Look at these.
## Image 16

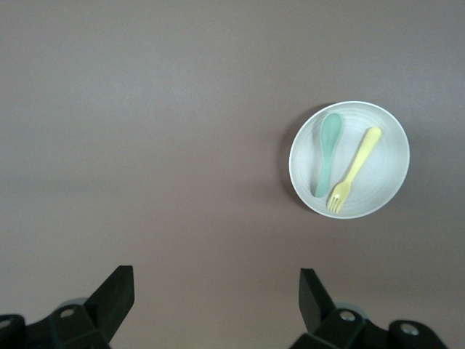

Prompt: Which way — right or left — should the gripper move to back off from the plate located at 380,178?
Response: left

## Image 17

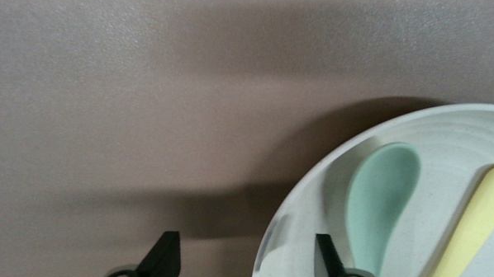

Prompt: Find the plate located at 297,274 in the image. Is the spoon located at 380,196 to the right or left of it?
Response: right

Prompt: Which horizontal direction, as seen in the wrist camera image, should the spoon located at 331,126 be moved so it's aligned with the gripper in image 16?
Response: left

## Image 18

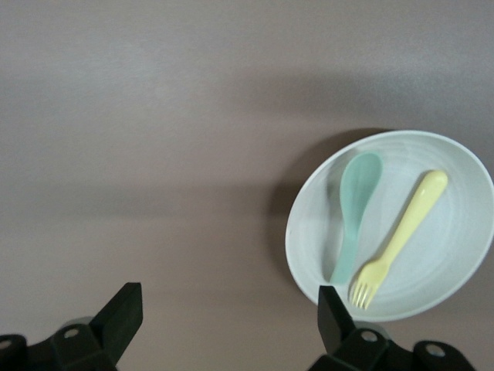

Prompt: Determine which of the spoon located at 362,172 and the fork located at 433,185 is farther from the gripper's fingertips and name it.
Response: fork

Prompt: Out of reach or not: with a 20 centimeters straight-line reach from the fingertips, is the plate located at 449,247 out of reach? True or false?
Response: true

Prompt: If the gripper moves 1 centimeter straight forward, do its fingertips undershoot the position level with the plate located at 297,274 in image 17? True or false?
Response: true

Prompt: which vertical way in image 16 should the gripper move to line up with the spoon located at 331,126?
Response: up

